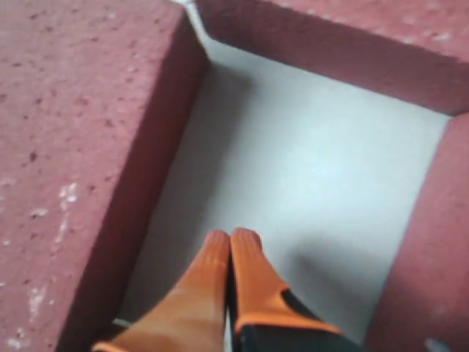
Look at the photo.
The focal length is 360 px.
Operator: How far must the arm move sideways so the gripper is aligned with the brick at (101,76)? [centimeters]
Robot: Left 4.2 cm
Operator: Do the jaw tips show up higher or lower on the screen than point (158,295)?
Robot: Higher
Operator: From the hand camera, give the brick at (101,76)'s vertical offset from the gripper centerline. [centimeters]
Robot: Up 5.6 cm
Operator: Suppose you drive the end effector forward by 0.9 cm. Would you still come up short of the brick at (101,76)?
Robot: Yes
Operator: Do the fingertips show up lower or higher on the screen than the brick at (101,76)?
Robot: Lower
